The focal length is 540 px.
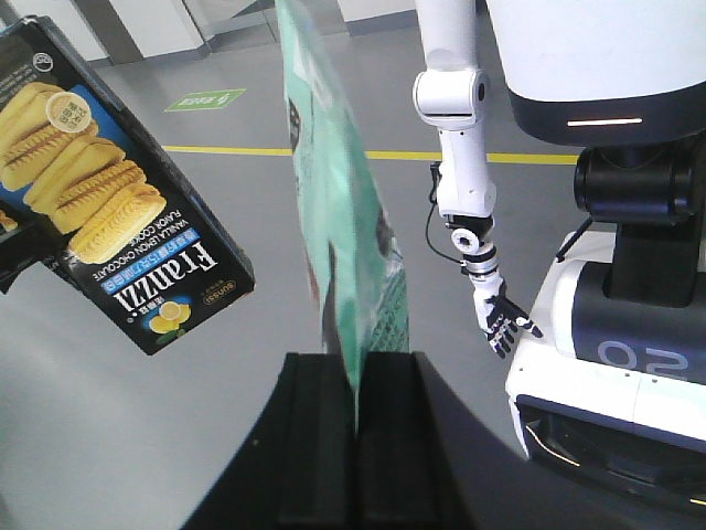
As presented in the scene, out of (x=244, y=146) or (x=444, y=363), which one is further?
(x=244, y=146)

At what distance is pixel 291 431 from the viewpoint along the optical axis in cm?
8.4

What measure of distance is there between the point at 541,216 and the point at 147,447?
137.6 centimetres

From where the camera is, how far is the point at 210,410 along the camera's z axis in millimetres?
1606

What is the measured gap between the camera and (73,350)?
210.3 cm

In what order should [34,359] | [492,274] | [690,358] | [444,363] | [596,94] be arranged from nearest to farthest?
[596,94] → [690,358] → [492,274] → [444,363] → [34,359]

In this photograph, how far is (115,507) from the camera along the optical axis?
1456mm

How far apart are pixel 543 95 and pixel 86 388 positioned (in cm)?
182.9

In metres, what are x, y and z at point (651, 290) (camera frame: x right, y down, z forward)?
(0.470, 0.071, 0.861)

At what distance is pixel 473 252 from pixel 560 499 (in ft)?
2.907

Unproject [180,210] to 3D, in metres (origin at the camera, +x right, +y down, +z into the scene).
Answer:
(-0.102, -0.021, 0.327)

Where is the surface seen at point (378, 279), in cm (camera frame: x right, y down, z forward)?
(0.6, 0.7, 11.1)

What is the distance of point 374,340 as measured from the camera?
109 mm

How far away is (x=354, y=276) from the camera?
102mm

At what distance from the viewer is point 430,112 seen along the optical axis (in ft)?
2.620

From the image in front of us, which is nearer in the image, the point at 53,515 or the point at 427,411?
the point at 427,411

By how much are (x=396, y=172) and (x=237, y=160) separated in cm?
108.8

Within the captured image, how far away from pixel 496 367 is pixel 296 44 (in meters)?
1.345

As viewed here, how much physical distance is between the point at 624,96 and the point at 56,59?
52.2 cm

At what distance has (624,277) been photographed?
0.888m

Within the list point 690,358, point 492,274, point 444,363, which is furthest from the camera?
point 444,363

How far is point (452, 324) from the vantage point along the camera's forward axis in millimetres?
1522

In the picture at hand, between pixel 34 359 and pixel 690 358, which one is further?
pixel 34 359
